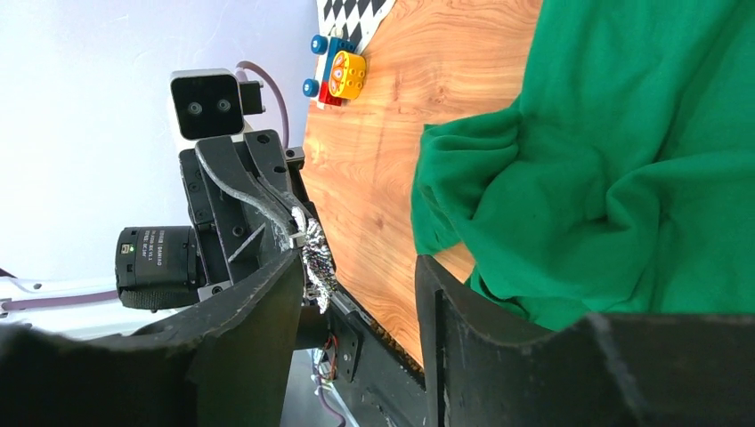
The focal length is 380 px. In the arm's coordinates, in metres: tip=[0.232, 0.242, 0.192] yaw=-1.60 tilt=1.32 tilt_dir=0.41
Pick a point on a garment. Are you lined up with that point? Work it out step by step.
Garment: at (588, 184)
Spot straight below the gripper: (496, 262)
Gap right in the picture ~ 0.008 m
Gap up in the picture ~ 0.047 m
Picture right, in the arm's axes = (cos(yaw), sin(yaw)) = (cos(-1.60), sin(-1.60)) = (-0.029, -1.000)
Picture up, in the arm's axes = (-sin(yaw), cos(yaw)) = (1.000, -0.029)
Move = gap right * picture right + gap up * picture up = 0.008 * (-0.029, -1.000) + 0.047 * (1.000, -0.029) = (0.047, -0.009) m
Goal = tip + move = (0.232, 0.242) + (0.047, -0.009) = (0.279, 0.233) m
Length of the move = sqrt(0.047**2 + (-0.009)**2) = 0.048 m
Lined up (within 0.02 m)? 0.048 >= 0.02, so no
